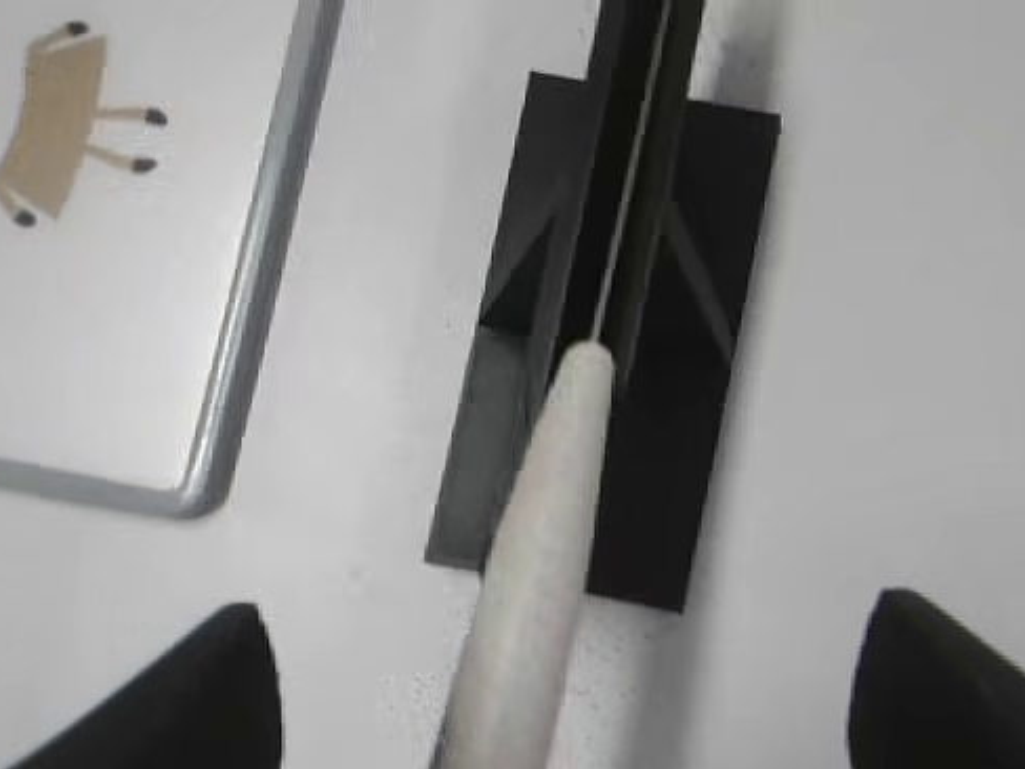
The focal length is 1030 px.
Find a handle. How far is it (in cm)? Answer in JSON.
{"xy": [534, 568], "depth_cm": 16.4}
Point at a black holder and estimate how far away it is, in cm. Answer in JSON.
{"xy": [616, 320], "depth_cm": 18.3}
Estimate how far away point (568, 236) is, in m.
0.187
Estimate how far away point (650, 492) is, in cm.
30.5
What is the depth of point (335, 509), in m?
0.311
